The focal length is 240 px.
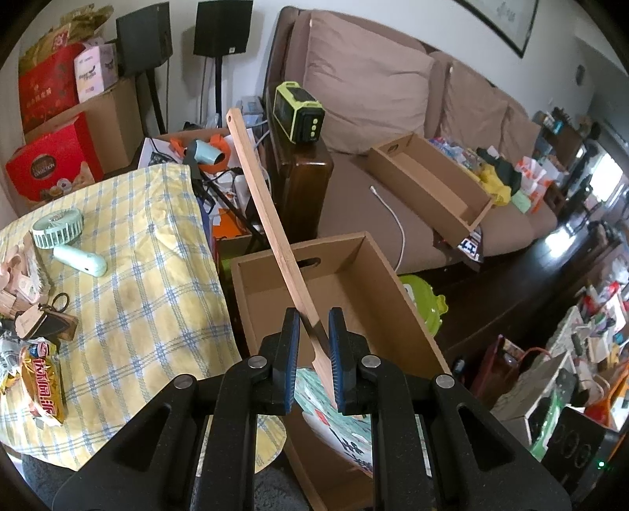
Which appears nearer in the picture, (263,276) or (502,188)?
(263,276)

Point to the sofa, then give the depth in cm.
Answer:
(365, 79), 63.3 cm

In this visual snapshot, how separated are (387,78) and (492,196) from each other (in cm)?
53.5

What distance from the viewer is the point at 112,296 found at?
17.6 centimetres

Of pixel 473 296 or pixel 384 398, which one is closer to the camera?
pixel 384 398

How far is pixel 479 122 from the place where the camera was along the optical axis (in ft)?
2.860

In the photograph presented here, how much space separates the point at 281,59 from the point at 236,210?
2.256ft

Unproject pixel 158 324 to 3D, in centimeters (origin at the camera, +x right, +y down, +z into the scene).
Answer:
(-13.8, 6.5, 17.5)

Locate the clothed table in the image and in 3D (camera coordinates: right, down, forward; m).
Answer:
(138, 294), at (-0.171, 0.042, 0.187)

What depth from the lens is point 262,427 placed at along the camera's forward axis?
168mm

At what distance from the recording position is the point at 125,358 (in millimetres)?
148

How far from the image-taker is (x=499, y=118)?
90.2 centimetres

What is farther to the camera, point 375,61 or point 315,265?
point 375,61

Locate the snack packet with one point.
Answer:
(43,385)

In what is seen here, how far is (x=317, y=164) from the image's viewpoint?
0.390 m

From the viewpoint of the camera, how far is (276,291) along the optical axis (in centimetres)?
44.2

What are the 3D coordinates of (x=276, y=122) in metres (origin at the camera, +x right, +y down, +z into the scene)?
(-0.084, -0.294, 0.488)

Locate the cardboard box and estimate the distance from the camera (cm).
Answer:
(396, 298), 36.0 cm

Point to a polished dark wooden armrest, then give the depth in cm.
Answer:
(302, 181), 40.8 cm

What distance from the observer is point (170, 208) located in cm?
25.1

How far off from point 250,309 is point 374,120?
698 mm

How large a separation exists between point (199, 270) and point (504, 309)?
145.8cm
